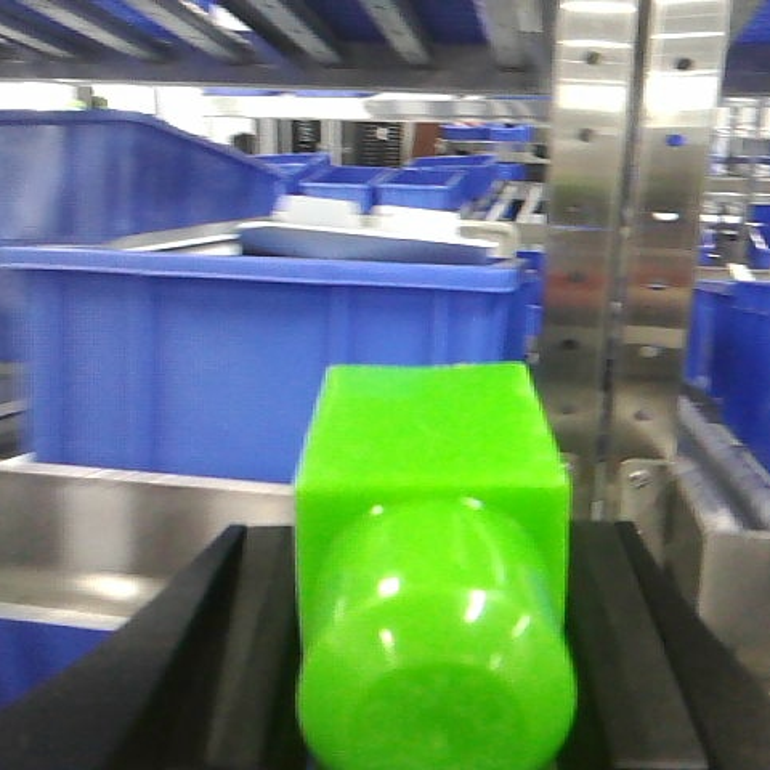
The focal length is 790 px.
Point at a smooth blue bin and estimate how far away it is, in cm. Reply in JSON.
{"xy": [244, 369], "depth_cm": 54.1}
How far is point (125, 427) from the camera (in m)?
0.552
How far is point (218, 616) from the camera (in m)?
0.096
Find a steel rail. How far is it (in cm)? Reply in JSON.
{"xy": [84, 531], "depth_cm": 54.8}
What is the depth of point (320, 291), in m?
0.518
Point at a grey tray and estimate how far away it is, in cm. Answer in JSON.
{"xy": [379, 239], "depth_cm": 56.1}
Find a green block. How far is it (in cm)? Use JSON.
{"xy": [435, 457], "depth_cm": 9.6}
